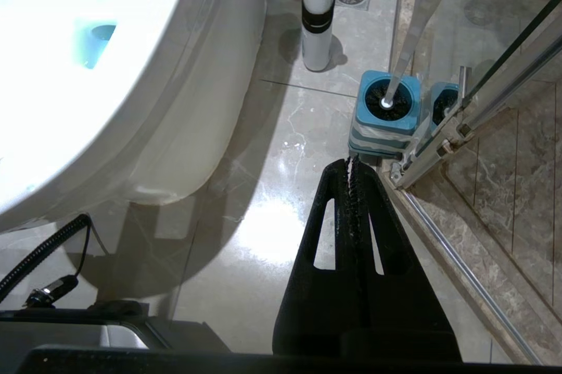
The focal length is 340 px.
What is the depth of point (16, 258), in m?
0.666
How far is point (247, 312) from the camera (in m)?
0.620
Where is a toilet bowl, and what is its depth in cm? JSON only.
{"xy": [115, 77], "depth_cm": 30.4}
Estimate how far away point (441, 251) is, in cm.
61.7
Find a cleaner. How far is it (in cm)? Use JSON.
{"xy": [311, 16], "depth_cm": 59.7}
